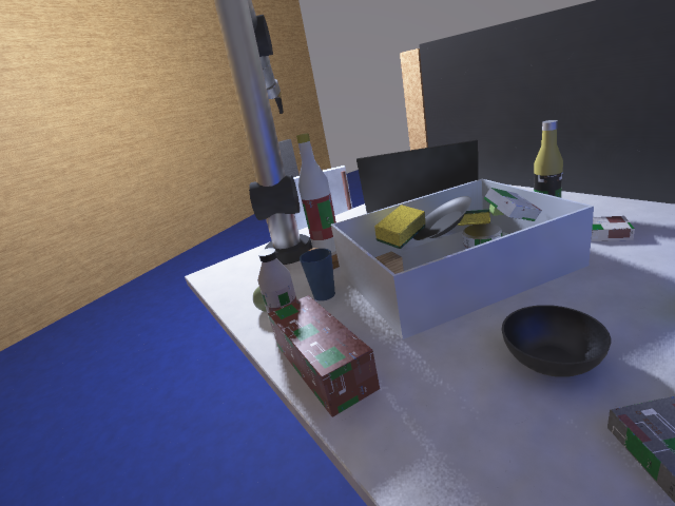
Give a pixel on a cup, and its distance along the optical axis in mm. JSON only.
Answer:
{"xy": [319, 273], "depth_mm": 771}

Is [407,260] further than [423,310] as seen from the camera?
Yes

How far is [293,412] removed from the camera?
22.47 inches

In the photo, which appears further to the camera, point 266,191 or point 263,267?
point 266,191

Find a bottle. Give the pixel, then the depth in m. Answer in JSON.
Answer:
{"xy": [548, 162], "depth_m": 0.893}

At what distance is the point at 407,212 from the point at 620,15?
64.4cm

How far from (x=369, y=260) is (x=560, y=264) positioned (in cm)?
35.3

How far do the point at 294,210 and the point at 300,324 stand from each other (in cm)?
42.2

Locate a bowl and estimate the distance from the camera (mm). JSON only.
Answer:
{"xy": [556, 339], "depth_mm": 568}

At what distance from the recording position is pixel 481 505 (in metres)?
0.39

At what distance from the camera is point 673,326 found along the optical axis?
1.834ft

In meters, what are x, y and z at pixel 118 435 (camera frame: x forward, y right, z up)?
(1.881, -1.056, -0.883)

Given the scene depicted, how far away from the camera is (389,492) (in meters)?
0.42

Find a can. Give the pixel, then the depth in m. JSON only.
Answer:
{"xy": [480, 234], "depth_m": 0.864}

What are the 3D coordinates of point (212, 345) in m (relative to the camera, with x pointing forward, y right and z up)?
(2.434, -0.781, -0.576)

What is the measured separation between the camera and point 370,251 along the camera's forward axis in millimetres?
912

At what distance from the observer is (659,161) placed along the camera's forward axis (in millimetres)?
899

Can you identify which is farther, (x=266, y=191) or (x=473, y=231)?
(x=266, y=191)

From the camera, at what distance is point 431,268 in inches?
24.24

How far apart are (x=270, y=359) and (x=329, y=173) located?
1.91m

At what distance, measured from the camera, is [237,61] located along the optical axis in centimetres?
89.0
